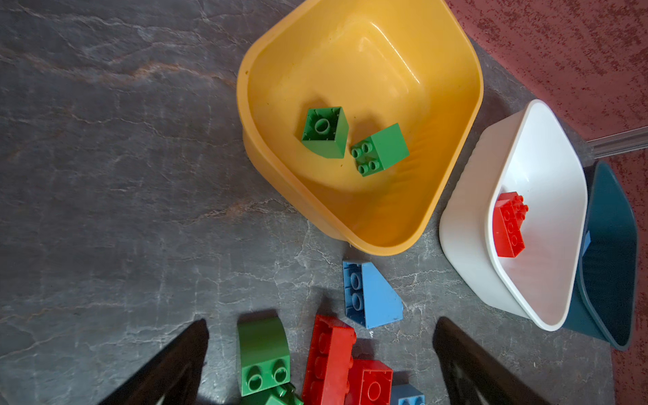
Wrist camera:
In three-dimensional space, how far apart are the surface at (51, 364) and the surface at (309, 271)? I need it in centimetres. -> Approximately 16.0 cm
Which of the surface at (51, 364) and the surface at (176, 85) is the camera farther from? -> The surface at (176, 85)
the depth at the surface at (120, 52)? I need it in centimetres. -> Approximately 15.9 cm
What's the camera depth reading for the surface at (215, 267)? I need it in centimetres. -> Approximately 16.9 cm
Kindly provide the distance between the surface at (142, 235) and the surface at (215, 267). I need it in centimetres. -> Approximately 5.1 cm
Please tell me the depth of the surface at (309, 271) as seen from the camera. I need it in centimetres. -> Approximately 20.1 cm
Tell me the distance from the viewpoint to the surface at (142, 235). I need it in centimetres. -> Approximately 15.2 cm
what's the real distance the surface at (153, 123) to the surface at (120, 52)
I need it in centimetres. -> Approximately 5.1 cm
